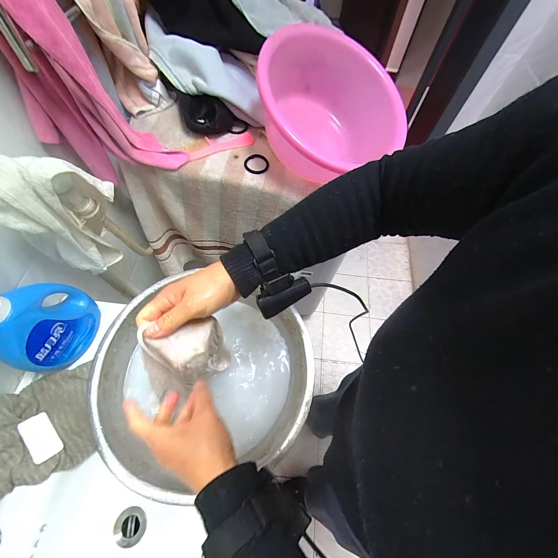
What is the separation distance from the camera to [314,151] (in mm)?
695

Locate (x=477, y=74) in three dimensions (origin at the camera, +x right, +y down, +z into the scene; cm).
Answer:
(70.5, -72.5, 93.8)

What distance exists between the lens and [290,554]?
0.22 metres

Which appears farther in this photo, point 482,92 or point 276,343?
point 482,92

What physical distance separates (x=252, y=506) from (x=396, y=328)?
220mm

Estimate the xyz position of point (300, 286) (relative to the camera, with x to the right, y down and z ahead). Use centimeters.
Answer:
(2.7, 1.0, 32.1)

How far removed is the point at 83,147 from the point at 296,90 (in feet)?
1.57

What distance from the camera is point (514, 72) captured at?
95.8 centimetres

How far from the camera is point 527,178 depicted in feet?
0.54

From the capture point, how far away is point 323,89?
0.63m

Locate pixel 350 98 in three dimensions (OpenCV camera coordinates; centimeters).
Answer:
(16.7, -42.4, 61.8)

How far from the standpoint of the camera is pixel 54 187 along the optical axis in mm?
371

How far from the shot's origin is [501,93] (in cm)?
103.3

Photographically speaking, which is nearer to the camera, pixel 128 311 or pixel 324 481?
pixel 128 311

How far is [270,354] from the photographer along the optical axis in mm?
510

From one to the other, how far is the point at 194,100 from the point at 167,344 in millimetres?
563

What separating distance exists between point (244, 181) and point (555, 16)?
1.12 meters

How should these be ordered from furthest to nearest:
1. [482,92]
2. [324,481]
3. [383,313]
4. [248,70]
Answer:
[383,313]
[482,92]
[324,481]
[248,70]

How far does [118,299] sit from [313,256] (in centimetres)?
66.0

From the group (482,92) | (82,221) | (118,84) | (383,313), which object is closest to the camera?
(82,221)

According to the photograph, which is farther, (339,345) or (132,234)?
(339,345)

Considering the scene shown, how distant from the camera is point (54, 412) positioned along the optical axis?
46.9cm

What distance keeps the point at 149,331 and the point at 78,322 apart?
32.0 cm
